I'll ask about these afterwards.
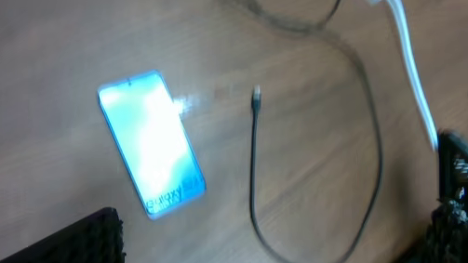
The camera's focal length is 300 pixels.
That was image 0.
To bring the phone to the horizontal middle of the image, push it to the right.
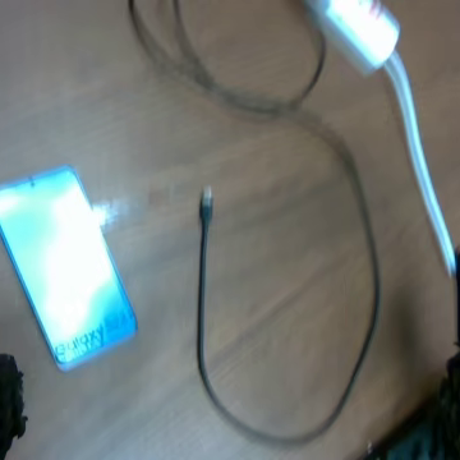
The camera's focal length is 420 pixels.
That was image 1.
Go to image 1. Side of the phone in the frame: left.
